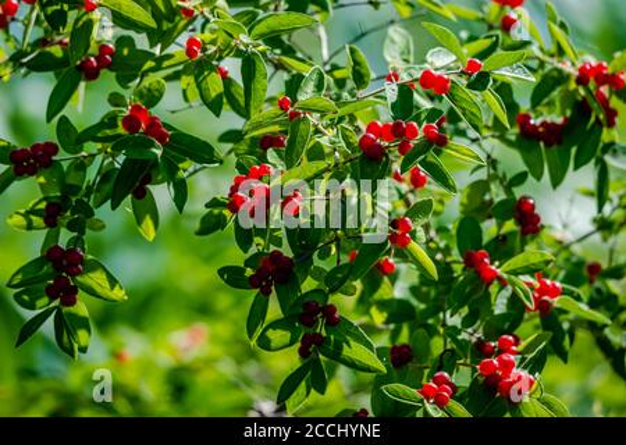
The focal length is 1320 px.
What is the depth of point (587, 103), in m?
0.666
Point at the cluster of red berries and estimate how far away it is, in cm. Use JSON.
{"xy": [507, 371], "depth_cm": 57.0}
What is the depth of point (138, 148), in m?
0.549
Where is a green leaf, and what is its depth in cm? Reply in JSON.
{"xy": [278, 24], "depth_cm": 56.8}
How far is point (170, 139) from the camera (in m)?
0.570
